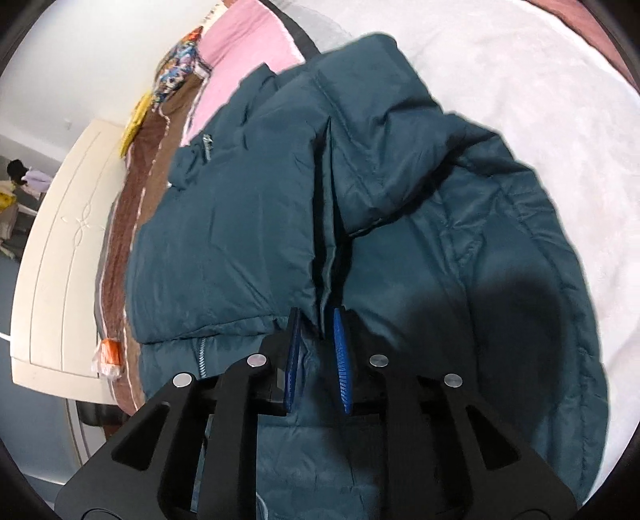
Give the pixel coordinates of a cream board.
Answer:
(67, 239)

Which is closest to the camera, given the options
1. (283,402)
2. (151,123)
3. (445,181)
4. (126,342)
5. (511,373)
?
(283,402)

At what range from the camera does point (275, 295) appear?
13.1 centimetres

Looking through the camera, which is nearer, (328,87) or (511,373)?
(511,373)

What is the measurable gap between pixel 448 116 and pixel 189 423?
20.2 centimetres

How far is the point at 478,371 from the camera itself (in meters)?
0.10

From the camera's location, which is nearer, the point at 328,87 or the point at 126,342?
the point at 328,87

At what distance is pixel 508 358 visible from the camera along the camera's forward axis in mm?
92

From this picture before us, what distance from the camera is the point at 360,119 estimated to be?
0.473 ft

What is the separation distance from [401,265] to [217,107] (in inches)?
22.06

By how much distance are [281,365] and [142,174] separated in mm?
1177

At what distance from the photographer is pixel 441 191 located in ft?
0.46

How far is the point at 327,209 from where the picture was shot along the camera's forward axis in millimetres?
129

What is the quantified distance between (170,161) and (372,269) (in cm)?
70.6

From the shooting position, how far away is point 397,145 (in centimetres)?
13.2

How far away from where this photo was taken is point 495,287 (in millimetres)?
107

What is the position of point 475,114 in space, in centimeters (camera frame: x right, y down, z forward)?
(12.6, -11.1, 13.9)

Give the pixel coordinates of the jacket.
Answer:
[224,239]

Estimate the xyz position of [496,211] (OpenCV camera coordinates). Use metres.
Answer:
(0.107, -0.026, 0.114)
